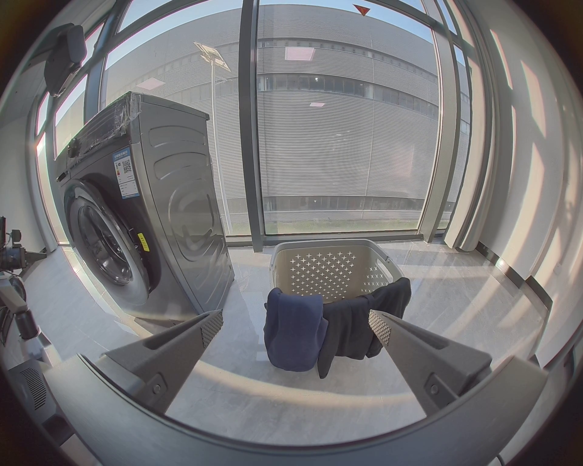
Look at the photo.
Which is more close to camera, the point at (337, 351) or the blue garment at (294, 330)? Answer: blue garment at (294, 330)
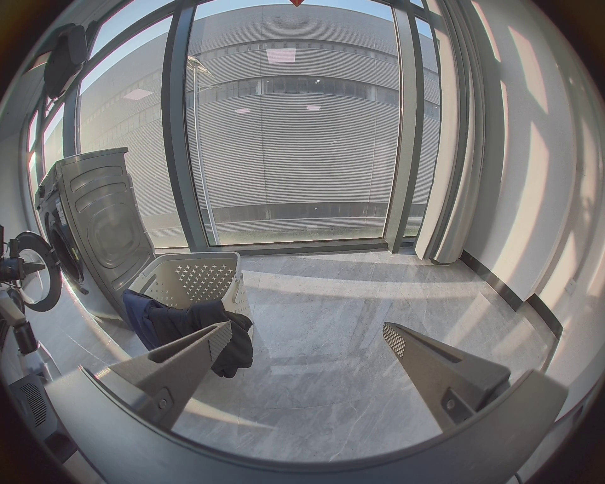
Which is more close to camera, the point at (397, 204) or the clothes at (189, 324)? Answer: clothes at (189, 324)
